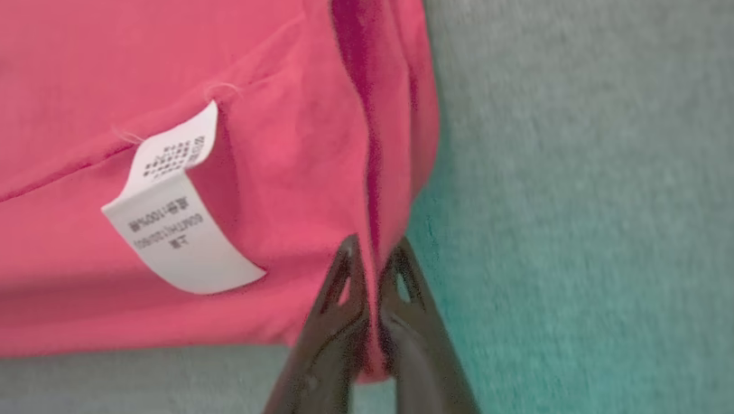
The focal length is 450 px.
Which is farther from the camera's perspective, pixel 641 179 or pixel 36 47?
pixel 36 47

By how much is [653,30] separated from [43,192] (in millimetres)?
201

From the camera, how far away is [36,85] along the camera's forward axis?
174 mm

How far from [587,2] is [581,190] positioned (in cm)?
5.1

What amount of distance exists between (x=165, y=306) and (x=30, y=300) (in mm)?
56

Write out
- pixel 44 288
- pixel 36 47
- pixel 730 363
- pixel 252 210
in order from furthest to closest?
1. pixel 36 47
2. pixel 44 288
3. pixel 252 210
4. pixel 730 363

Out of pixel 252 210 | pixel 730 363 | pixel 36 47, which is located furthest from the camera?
pixel 36 47

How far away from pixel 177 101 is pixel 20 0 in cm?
10.3

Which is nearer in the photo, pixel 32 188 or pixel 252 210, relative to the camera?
pixel 252 210

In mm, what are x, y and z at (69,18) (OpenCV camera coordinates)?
(-118, -75, 176)

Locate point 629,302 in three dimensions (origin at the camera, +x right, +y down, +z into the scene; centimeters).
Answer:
(6.2, 2.2, 10.4)

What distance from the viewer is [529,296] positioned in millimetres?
111

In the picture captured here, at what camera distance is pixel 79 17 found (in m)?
0.17

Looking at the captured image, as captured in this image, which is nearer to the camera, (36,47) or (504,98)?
(504,98)

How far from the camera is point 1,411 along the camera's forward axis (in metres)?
0.16

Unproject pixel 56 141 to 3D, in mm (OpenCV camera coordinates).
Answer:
(-117, -25, 167)

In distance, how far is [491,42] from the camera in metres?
0.12

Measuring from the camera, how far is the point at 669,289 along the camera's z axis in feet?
0.33

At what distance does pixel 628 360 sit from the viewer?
102 mm

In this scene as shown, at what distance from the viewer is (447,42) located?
0.419ft

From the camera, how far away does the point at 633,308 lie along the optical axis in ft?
0.34
